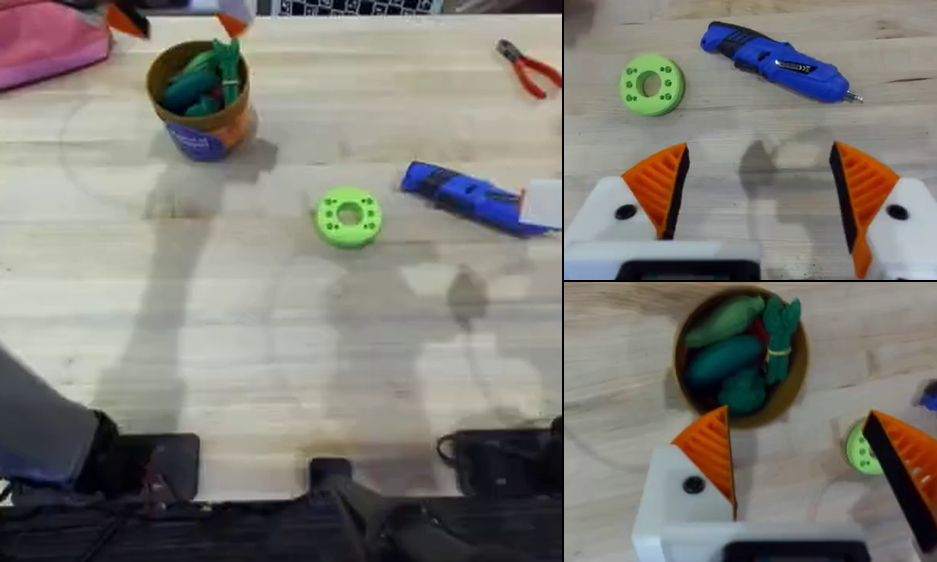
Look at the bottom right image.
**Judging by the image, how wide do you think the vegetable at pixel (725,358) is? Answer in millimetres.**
36

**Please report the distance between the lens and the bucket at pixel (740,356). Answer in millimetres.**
301

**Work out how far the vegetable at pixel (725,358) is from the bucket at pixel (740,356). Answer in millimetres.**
17

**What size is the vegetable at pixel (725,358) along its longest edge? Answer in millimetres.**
88

